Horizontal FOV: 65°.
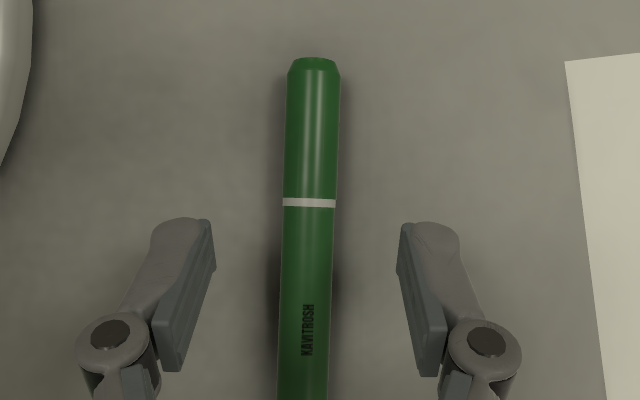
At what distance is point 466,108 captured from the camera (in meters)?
0.163

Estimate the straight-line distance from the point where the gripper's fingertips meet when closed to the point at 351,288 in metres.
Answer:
0.047

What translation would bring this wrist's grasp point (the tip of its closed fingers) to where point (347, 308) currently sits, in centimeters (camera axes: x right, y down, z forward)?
(1.3, 2.0, 4.3)

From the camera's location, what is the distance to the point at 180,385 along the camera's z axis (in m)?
0.162

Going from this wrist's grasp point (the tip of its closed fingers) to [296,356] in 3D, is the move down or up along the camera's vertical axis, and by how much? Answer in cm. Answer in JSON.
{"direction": "down", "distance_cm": 3.0}

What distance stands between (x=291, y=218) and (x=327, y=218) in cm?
1.1

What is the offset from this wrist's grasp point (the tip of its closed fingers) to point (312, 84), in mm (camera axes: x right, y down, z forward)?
(1, -50, 28)

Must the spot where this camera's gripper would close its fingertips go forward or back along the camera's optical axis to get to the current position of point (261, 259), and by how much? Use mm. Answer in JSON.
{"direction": "forward", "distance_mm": 44}

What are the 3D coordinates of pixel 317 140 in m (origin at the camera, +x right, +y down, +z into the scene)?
(-0.001, -0.018, 0.147)

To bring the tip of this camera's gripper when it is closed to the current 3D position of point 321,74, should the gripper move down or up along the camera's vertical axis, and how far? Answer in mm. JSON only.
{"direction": "up", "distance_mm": 53}

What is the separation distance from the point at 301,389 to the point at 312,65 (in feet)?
0.313

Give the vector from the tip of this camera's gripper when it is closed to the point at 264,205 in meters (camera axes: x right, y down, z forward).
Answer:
(-0.015, -0.014, 0.044)

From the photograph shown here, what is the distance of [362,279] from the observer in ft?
0.533

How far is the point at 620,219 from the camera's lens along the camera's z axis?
162mm

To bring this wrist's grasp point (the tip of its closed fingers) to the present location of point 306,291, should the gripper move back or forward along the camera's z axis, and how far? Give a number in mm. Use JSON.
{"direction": "forward", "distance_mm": 27}

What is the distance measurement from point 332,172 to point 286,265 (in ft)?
0.102

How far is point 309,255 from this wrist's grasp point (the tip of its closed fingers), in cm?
2.8

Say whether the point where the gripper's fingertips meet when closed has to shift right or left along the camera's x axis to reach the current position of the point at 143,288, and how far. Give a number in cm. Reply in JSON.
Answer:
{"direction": "left", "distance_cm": 3.2}

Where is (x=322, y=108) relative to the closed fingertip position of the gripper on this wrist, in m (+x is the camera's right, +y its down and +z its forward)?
(0.004, -0.043, 0.028)

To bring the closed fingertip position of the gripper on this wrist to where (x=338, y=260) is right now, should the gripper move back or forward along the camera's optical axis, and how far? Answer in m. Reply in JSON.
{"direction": "forward", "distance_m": 0.044}
